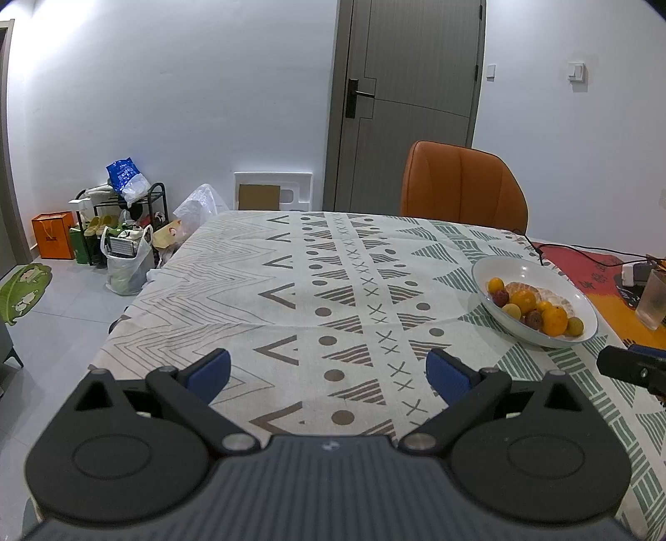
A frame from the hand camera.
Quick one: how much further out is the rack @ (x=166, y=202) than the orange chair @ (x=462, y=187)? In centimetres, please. 83.3 centimetres.
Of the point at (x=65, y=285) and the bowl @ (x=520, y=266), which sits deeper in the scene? The point at (x=65, y=285).
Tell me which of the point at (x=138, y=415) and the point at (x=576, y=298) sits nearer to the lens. The point at (x=138, y=415).
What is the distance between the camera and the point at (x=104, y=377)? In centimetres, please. 7.5 centimetres.
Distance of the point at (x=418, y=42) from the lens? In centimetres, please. 134.1 centimetres.
